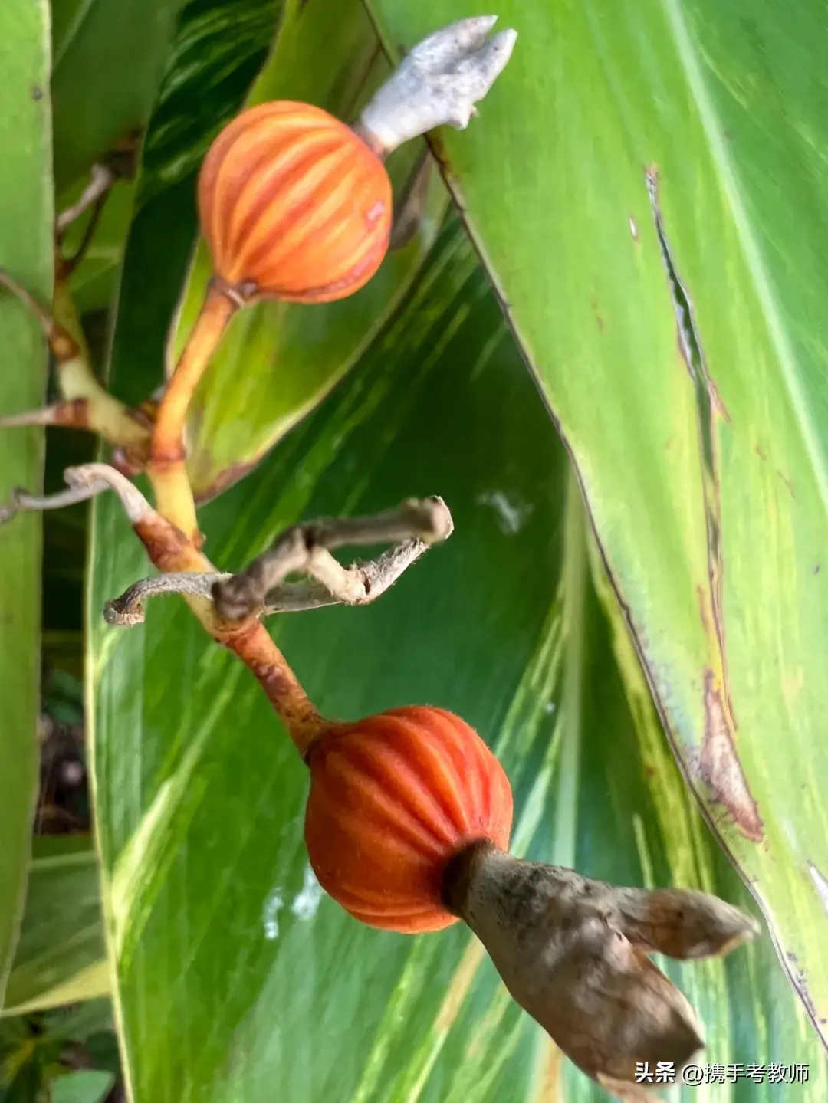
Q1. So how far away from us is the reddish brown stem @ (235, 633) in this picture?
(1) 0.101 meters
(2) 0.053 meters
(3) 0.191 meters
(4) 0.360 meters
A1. (1)

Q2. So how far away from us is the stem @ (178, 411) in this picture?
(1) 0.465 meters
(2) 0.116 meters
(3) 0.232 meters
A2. (2)

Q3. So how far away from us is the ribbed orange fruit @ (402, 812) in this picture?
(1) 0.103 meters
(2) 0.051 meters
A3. (1)

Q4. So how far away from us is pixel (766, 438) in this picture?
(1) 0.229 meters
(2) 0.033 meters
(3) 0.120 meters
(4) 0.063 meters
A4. (3)

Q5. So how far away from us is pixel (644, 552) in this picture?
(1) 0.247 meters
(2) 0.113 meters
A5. (2)

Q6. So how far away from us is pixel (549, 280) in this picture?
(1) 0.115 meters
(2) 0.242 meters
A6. (1)

